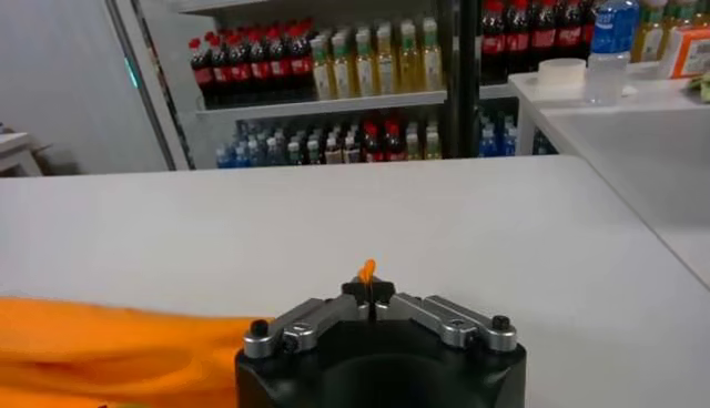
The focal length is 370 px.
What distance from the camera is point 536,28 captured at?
1.068 m

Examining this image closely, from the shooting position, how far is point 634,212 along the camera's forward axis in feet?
1.242

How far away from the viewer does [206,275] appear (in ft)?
1.204

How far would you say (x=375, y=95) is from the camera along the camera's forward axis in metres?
1.216

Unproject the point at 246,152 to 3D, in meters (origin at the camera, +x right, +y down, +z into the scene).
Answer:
(-0.428, -0.212, 1.399)

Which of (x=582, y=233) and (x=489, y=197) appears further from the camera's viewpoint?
(x=489, y=197)

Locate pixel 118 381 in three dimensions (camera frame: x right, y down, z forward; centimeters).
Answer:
(-17.3, 12.4, 26.1)

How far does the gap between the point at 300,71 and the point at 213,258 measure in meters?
0.972

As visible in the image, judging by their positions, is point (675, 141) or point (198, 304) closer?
point (198, 304)

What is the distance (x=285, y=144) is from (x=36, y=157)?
1.975m

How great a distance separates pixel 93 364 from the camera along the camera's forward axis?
0.884 ft

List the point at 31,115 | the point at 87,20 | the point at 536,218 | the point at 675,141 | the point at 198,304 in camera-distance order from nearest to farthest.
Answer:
the point at 198,304 → the point at 536,218 → the point at 675,141 → the point at 87,20 → the point at 31,115

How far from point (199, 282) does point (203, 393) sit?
5.40 inches

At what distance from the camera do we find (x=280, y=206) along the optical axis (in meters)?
0.474

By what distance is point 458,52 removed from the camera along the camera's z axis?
3.354 feet

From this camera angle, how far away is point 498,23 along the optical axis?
1076 millimetres

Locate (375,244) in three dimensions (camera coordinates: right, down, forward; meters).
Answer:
(0.017, 0.037, 0.377)

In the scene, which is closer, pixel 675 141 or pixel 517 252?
pixel 517 252

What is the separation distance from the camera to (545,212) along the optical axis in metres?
0.391

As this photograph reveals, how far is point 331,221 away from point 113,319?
0.225 meters

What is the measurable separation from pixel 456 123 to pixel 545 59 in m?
0.324

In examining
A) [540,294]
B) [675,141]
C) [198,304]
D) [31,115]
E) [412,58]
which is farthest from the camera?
[31,115]

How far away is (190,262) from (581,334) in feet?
1.192
